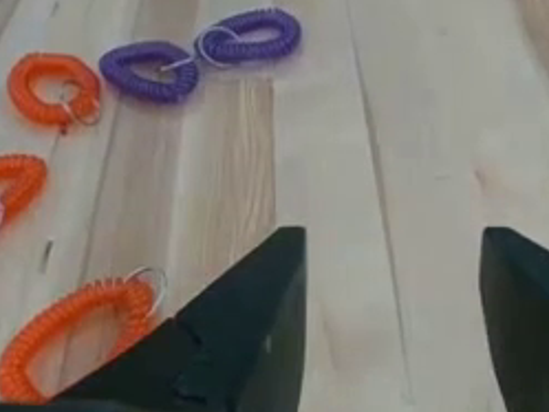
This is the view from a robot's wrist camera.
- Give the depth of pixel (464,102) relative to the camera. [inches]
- 13.8 inches
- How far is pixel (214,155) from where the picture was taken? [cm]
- 34.2 centimeters
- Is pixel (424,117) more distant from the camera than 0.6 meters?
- no
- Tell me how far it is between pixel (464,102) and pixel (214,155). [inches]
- 5.0 inches
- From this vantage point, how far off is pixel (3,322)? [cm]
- 29.1 centimeters
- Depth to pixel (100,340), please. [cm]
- 28.0 centimeters
